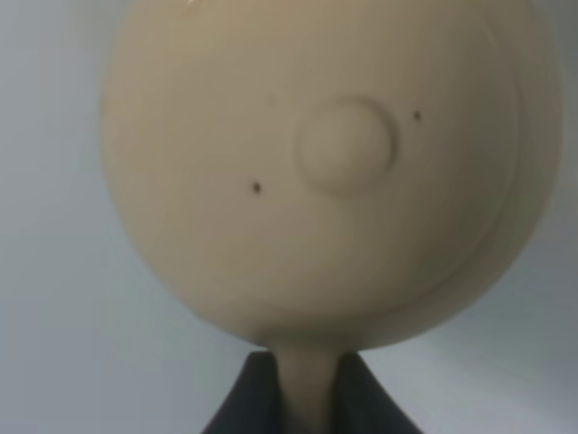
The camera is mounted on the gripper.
[request] If I'm looking through this camera, how far away is the point at [445, 94]?
[reply] Approximately 92 millimetres
[request] Compute the depth of the point at [209, 165] in camera coordinates.
[reply] Approximately 97 millimetres
[request] Tell me how far it is between the point at [302, 182] and the point at [88, 245].
[reply] Approximately 192 millimetres
